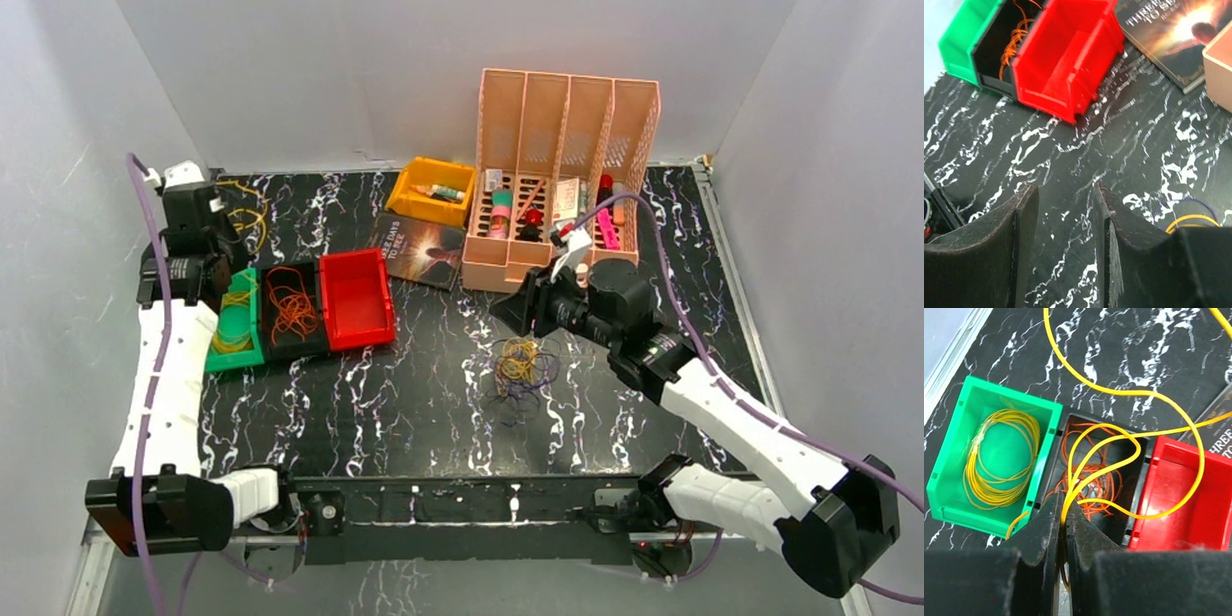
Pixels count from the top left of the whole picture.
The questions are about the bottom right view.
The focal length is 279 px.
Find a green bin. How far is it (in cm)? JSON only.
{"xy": [973, 516], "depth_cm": 34.7}
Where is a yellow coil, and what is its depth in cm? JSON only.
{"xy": [976, 487], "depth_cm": 38.0}
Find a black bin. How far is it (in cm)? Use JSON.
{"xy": [1114, 529], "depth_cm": 36.5}
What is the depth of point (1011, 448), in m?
0.40
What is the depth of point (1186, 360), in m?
0.44
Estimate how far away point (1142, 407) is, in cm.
42.5
